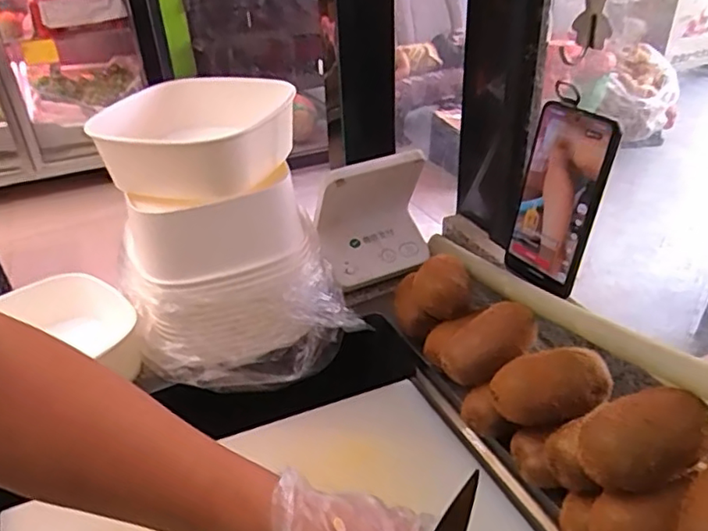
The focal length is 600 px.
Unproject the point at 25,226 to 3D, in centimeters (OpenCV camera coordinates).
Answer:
(-131.9, -15.8, 240.7)

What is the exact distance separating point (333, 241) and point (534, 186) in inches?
8.69

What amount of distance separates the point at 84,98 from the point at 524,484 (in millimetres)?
2654

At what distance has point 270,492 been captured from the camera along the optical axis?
12.99 inches

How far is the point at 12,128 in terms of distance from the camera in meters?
2.407

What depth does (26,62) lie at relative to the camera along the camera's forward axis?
2.462 metres

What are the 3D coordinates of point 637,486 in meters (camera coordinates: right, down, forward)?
(0.154, 0.120, 0.327)

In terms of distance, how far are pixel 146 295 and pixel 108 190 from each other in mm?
2076

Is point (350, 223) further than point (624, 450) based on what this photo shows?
Yes

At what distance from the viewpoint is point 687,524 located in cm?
29.8

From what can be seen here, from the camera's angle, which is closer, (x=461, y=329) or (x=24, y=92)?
(x=461, y=329)

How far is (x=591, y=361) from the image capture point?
0.427 metres

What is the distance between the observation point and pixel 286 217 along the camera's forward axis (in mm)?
530

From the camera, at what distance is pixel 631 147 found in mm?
2651

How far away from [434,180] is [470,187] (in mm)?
1915

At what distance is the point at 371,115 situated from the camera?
0.928m

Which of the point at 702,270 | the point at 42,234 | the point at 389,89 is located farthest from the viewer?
the point at 42,234

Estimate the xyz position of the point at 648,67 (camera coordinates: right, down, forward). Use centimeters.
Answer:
(120.9, -81.3, 246.5)

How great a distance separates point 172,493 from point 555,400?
251mm

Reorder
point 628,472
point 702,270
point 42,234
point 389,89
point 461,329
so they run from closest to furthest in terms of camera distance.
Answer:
point 628,472 < point 461,329 < point 389,89 < point 702,270 < point 42,234

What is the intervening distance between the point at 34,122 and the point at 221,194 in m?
2.365

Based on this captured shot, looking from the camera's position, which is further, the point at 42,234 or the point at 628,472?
the point at 42,234

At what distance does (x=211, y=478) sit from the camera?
326 millimetres
